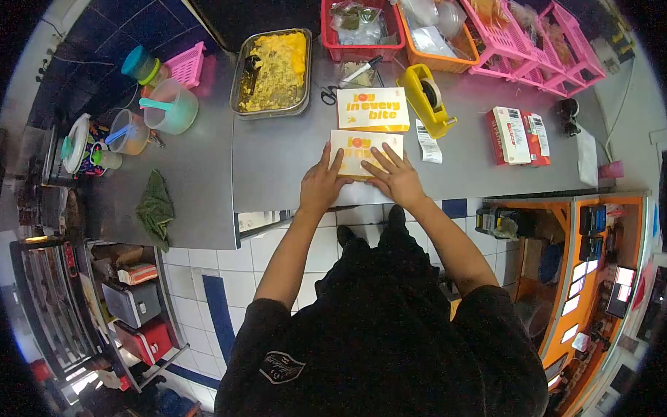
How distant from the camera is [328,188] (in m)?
0.497

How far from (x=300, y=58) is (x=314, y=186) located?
0.351 m

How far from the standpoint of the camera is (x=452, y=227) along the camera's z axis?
41.2cm

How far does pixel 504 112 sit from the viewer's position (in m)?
0.477

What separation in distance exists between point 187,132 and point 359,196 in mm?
678

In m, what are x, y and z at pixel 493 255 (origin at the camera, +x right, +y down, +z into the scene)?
(1.215, 0.368, 1.376)

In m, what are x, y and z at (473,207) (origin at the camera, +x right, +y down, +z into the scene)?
(0.980, -0.002, 1.362)

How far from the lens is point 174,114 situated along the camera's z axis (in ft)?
1.623

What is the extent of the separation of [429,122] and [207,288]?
179.2 cm

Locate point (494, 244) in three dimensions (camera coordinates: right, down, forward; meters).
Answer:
(1.197, 0.277, 1.348)

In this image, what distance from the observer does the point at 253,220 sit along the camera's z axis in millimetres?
1057

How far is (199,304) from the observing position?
1.514m

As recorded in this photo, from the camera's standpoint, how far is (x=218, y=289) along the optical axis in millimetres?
1485

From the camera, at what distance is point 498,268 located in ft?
4.410

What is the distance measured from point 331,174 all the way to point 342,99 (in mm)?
189

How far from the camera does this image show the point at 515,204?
990mm

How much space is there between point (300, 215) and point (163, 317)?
6.563ft
